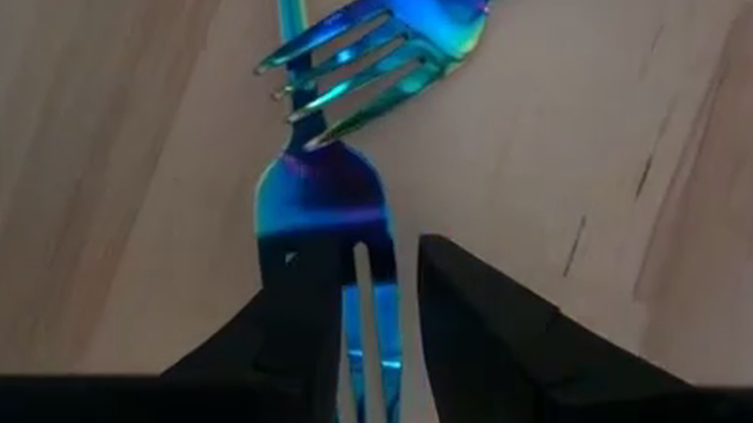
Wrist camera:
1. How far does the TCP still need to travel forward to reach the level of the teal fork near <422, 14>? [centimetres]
3.6 centimetres
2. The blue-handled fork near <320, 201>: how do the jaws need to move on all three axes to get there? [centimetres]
left 1.3 centimetres; up 0.5 centimetres; forward 1.8 centimetres
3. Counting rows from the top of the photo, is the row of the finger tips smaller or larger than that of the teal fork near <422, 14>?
larger
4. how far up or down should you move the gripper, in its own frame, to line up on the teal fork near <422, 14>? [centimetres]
up 4.0 centimetres
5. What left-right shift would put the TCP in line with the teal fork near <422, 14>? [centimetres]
right 0.8 centimetres
